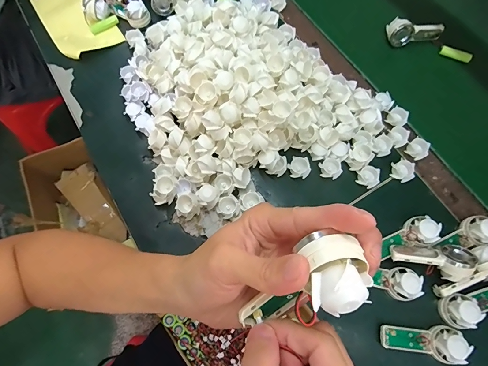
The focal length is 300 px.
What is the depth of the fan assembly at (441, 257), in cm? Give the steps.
Endpoints: (391, 245), (472, 274)
Physical size ~ 10.9 cm
Apparent size = sqrt((472 - 391)**2 + (274 - 245)**2) = 86 px
Depth = focal length * physical size / apparent size = 300 * 10.9 / 86 = 38.0 cm
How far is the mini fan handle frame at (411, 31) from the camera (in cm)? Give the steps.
Endpoints: (386, 36), (444, 25)
Physical size ~ 10.1 cm
Apparent size = sqrt((444 - 386)**2 + (36 - 25)**2) = 59 px
Depth = focal length * physical size / apparent size = 300 * 10.1 / 59 = 51.4 cm
